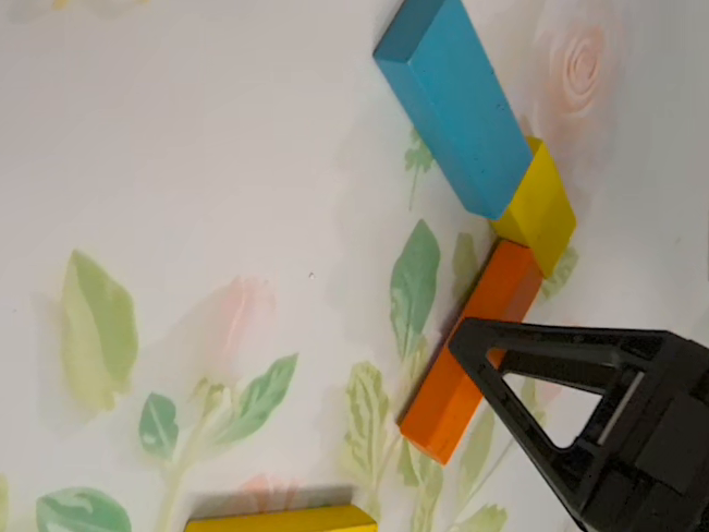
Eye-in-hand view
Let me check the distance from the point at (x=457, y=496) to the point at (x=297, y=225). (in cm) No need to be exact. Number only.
18
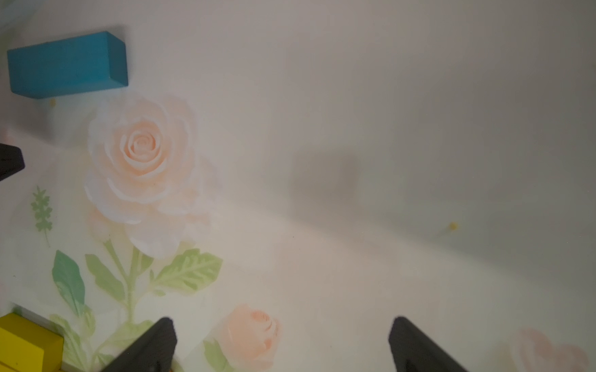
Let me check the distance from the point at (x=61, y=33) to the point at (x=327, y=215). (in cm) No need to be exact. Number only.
24
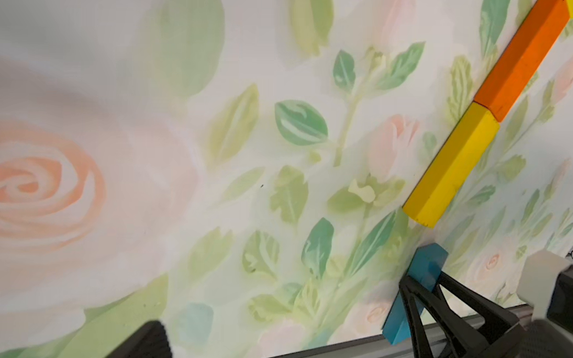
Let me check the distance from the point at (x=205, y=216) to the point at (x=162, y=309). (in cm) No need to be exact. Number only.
5
